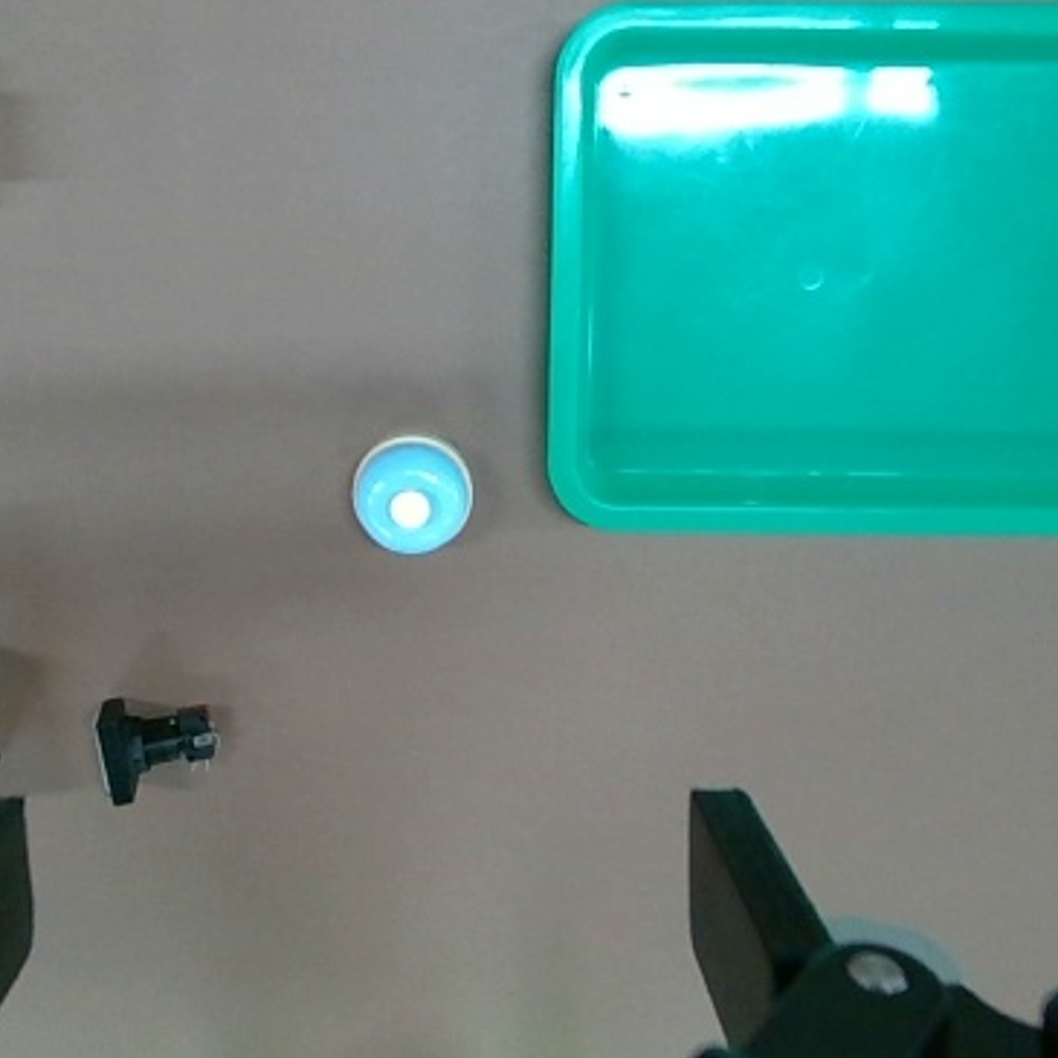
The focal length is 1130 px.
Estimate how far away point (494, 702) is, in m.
0.629
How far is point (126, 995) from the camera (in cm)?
66.9
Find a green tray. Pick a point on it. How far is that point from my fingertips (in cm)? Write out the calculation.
Where the fingertips would meet: pixel (359, 812), depth ≈ 16.4 cm
Green tray: pixel (885, 271), depth ≈ 58.0 cm
Ahead = object depth - fingertip depth = 58.0 - 16.4 = 41.6 cm
Right of the fingertips ≈ 24.6 cm
Down from the fingertips ≈ -12.9 cm
Distance = sqrt(ahead^2 + right^2 + down^2) = sqrt(41.6^2 + 24.6^2 + (-12.9)^2) = 50.0 cm
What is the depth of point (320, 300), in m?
0.593
